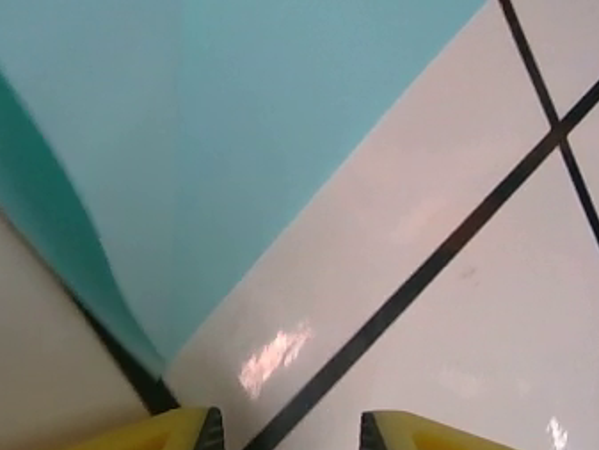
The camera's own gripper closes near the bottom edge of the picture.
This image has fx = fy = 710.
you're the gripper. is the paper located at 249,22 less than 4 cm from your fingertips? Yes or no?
No.
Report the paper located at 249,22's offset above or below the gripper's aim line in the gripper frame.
4.7 cm up.
